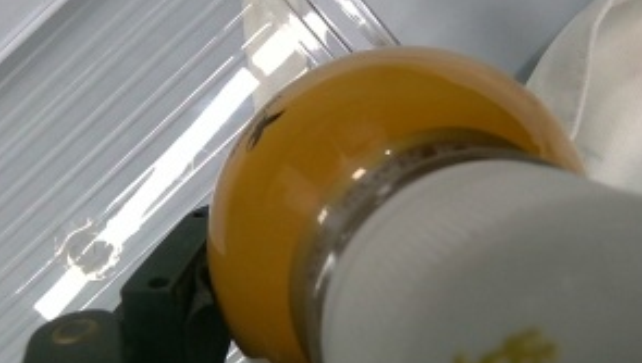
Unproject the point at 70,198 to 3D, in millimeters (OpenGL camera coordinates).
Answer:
(-101, -7, -196)

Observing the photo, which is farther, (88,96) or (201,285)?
(88,96)

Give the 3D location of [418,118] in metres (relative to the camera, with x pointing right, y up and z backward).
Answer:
(0.016, 0.010, -0.079)

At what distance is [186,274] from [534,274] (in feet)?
0.206

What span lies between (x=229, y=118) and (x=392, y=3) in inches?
3.20

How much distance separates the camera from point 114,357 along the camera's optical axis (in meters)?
0.072

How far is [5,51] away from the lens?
18.9 centimetres

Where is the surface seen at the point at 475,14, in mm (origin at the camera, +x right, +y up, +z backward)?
(64, 69, -196)

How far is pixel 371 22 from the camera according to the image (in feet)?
0.638

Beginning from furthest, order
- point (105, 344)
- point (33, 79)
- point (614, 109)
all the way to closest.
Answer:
1. point (33, 79)
2. point (614, 109)
3. point (105, 344)

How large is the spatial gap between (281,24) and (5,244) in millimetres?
144

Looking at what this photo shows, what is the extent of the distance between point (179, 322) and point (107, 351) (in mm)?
12

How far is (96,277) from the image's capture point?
0.652 ft

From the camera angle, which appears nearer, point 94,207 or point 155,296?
point 155,296

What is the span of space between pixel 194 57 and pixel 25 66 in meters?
0.065

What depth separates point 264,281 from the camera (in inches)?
3.16

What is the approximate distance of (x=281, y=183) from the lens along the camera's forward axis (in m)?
0.079

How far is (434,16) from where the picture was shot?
0.195 meters

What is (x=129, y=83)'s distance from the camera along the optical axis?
192mm

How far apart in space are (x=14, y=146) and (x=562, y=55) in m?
0.202

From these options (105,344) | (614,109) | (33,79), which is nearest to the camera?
(105,344)

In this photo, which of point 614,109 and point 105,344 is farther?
point 614,109

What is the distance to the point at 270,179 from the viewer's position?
81 millimetres
